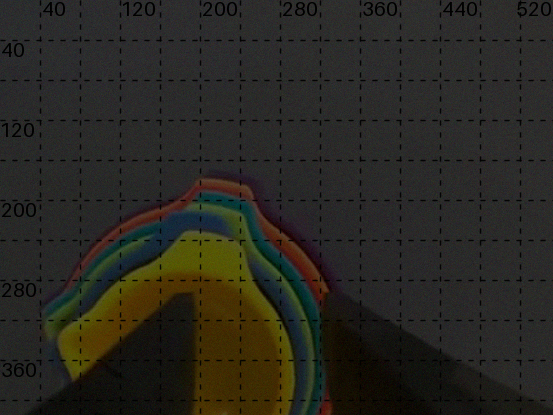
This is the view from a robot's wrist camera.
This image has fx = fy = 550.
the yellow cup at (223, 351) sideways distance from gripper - 0.9 centimeters left
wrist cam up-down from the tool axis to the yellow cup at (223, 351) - 2.8 centimeters down
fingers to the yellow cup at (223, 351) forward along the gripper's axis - 3.5 centimeters
